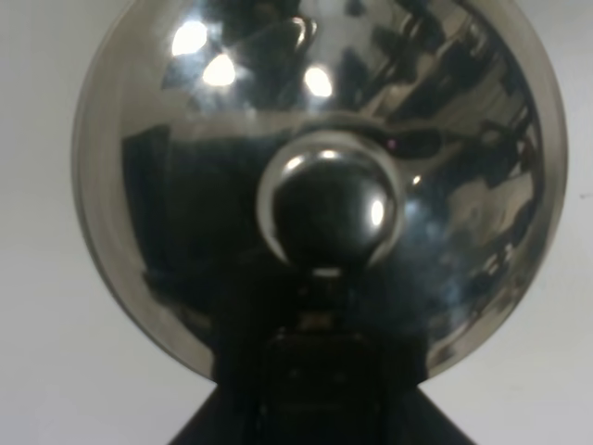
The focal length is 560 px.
> Depth estimate for pixel [52, 72], please. Measure in m.
Its depth is about 0.266 m.
> How much distance separates the camera from pixel [79, 421] (m)?
That's 0.284 m.
> Distance, pixel [44, 251] to pixel [15, 256] (m)?
I'd say 0.012 m.
> Pixel [587, 158] or pixel [15, 256], farther from camera?
It would be pixel [15, 256].
> How much distance lies between pixel [52, 72] and pixel [79, 421], point to point (m)?
I get 0.170 m.
